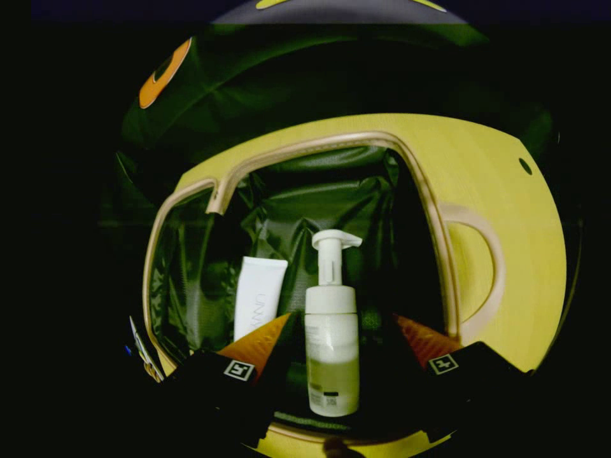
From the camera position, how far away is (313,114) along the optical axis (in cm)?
42.7

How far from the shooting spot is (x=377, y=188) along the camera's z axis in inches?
9.57

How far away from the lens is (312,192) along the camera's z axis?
0.275m

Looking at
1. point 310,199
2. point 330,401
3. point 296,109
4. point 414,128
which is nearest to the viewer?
point 330,401

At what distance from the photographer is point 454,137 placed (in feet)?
1.003

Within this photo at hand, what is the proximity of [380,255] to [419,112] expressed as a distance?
0.463 m

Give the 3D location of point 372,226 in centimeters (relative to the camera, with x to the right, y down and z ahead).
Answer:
(7.5, -0.4, 22.7)

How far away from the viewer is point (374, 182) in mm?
246

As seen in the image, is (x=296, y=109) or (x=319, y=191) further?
(x=296, y=109)

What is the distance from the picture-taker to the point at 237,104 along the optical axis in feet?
1.202

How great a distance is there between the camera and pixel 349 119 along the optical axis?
0.393m

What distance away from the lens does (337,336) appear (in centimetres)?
10.9

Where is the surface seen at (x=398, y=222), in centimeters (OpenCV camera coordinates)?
(10.0, -0.9, 21.0)

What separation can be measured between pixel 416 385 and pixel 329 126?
1.527ft

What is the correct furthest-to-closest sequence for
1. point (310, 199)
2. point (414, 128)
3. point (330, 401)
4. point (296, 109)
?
1. point (296, 109)
2. point (414, 128)
3. point (310, 199)
4. point (330, 401)

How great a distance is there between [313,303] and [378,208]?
0.516ft

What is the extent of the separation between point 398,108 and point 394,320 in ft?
1.742

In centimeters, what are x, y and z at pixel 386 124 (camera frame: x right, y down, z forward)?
(15.6, -25.1, 36.1)

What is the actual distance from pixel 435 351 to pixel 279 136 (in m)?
0.469

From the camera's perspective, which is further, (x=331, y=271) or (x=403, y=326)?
(x=331, y=271)

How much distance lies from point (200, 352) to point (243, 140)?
0.500 metres

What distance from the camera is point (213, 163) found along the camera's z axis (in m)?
0.439

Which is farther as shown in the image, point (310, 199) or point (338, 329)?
point (310, 199)
